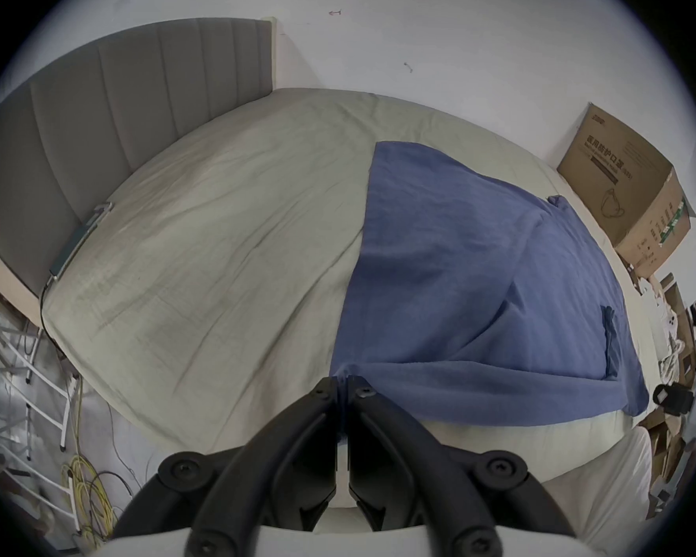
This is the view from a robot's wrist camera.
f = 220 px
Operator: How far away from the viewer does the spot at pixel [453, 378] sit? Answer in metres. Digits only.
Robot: 0.137
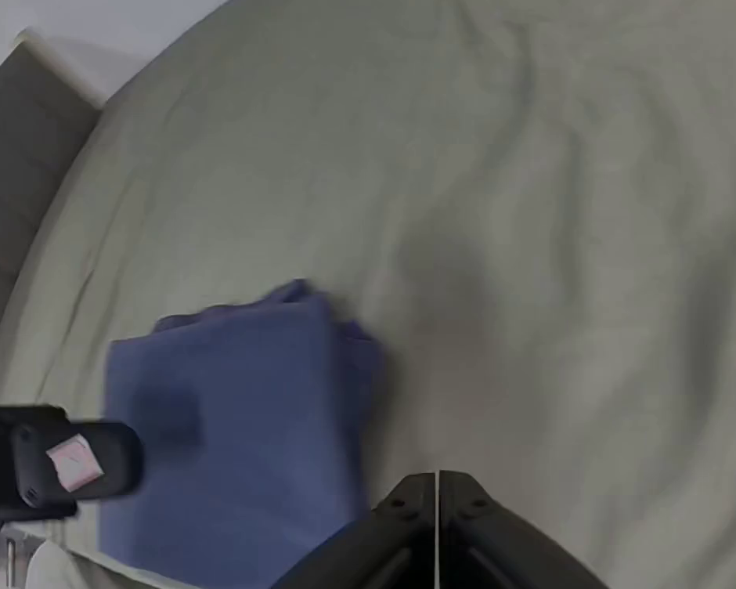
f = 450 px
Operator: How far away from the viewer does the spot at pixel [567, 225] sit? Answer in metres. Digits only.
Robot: 0.230
